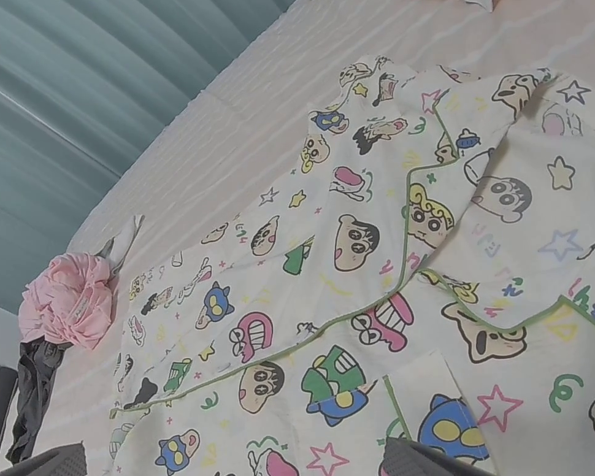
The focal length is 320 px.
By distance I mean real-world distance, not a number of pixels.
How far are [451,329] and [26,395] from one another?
2.698ft

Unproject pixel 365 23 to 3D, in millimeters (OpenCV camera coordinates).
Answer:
(135, -383, 532)

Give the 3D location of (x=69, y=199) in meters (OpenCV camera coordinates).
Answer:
(-1.257, -0.259, 1.496)

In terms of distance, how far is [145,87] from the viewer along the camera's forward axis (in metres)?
1.319

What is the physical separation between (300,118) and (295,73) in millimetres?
191

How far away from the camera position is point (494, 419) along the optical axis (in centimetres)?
14.0

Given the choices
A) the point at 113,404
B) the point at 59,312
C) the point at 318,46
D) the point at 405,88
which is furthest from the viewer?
the point at 318,46

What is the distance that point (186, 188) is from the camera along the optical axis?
2.021 feet

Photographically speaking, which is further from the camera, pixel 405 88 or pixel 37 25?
pixel 37 25

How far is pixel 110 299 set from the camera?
53.5 cm

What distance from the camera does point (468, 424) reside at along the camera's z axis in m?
0.147

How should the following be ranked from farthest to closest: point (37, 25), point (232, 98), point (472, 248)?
point (37, 25), point (232, 98), point (472, 248)

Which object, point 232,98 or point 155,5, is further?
point 155,5

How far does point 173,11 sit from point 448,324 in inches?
61.01

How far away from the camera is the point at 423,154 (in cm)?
28.2

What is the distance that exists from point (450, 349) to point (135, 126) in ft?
5.354

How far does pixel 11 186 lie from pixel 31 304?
1.344 m

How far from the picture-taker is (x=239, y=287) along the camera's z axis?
0.311 meters

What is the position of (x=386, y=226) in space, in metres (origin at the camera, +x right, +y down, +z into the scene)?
(0.070, -0.010, 0.253)

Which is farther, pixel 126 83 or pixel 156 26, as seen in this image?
pixel 126 83

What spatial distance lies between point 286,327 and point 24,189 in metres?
1.895

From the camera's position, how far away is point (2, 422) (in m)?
1.316

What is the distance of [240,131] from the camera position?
59.8 centimetres
